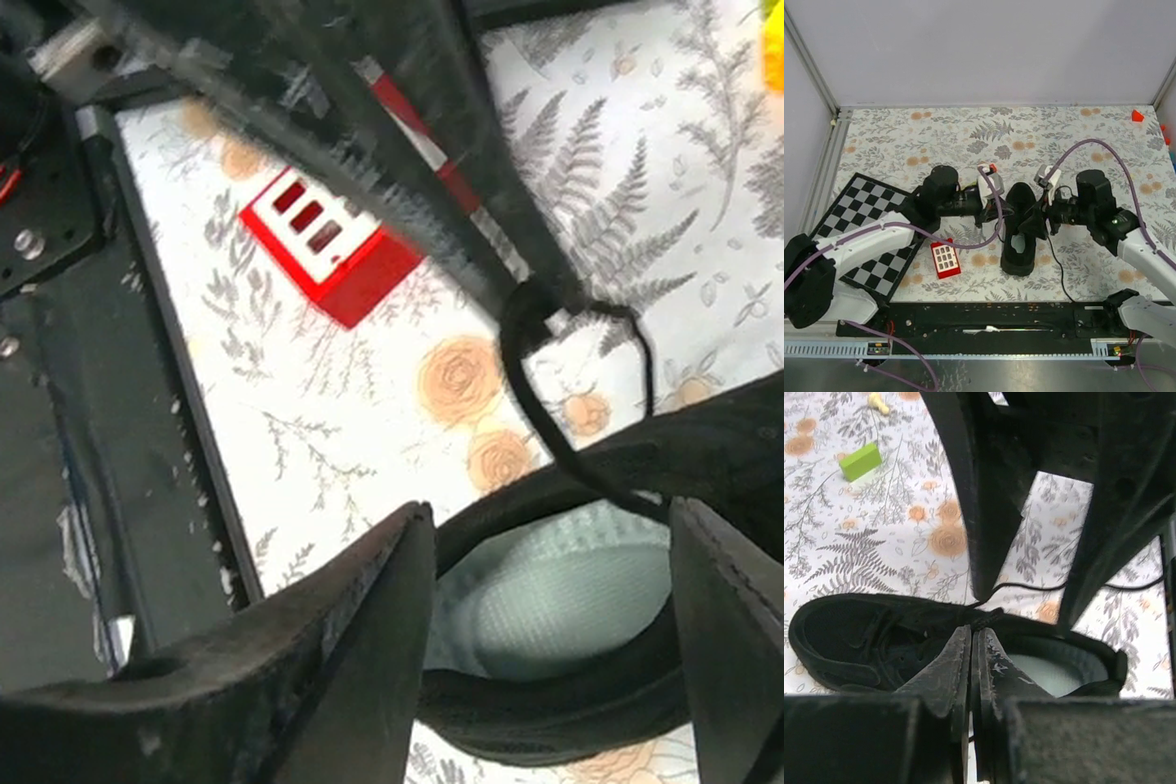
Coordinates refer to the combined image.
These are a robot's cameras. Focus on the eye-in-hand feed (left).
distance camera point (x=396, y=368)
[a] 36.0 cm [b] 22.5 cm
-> a
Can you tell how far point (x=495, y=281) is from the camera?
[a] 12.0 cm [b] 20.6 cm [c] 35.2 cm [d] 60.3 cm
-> a
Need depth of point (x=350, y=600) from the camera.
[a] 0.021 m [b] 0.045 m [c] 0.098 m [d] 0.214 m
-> c
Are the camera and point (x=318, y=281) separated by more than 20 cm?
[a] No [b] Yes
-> b
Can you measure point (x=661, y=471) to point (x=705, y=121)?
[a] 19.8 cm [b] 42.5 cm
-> a
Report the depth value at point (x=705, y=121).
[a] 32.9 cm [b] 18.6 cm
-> a
